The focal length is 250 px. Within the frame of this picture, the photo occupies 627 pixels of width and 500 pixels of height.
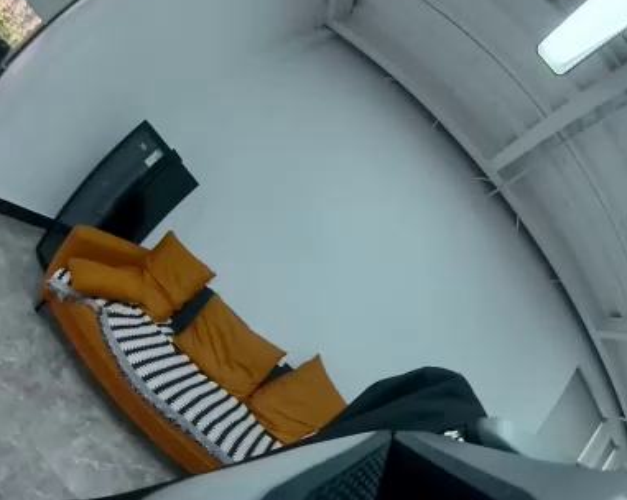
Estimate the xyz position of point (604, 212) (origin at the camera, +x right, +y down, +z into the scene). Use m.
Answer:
(2.004, -0.441, 1.046)

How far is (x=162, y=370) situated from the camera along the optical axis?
99.4cm

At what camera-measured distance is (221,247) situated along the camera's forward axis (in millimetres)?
1712

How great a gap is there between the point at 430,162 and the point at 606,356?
277.5 cm

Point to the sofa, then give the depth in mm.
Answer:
(176, 356), 1179 mm

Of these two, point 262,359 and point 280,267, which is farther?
point 280,267

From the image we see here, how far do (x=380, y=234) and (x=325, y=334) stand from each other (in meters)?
0.801

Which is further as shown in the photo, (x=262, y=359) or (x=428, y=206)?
(x=428, y=206)

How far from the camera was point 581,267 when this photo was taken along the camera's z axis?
141.6 cm

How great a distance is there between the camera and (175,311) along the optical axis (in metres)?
1.446

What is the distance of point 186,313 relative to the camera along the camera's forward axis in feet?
4.866

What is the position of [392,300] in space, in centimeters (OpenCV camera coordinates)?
(53.6, 33.8, 162.8)

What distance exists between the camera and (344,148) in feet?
6.180

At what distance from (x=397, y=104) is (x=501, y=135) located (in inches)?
34.95

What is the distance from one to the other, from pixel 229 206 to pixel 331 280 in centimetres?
85.4

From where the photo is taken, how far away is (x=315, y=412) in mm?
1265

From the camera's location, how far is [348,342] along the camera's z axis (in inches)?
61.34

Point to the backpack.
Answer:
(408,397)
